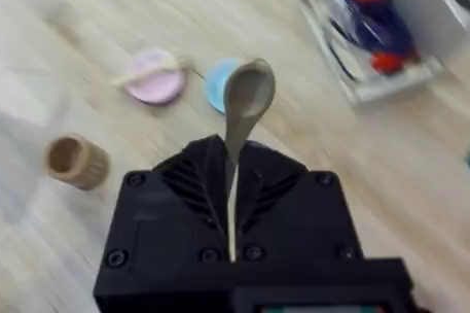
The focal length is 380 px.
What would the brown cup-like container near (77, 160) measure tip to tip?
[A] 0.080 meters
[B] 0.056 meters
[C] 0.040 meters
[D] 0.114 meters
A
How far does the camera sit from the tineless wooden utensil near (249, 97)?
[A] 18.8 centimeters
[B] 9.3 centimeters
A
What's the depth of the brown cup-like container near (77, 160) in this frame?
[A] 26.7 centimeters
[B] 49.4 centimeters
B
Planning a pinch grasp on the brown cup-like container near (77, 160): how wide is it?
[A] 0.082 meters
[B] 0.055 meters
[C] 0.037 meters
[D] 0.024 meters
B
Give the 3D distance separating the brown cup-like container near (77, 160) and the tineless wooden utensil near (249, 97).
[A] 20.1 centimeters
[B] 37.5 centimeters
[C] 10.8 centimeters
B
